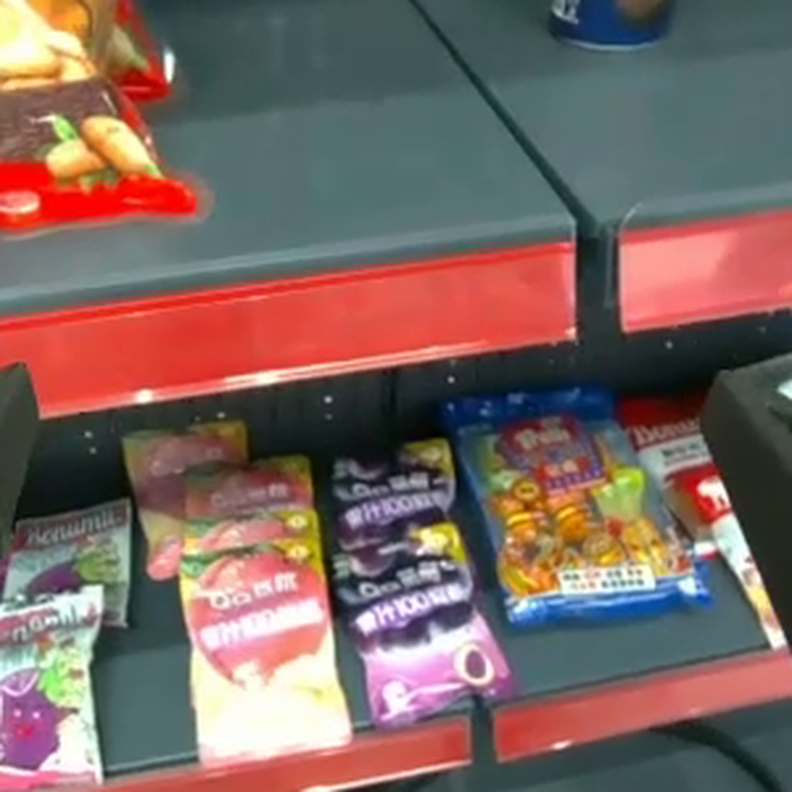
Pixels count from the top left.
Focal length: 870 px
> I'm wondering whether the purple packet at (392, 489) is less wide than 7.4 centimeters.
no
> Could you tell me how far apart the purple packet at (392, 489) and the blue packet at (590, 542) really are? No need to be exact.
Roughly 17 centimeters.
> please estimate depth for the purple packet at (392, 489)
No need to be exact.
The purple packet at (392, 489) sits about 75 centimeters away.
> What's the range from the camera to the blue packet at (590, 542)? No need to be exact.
Looks like 69 centimeters.
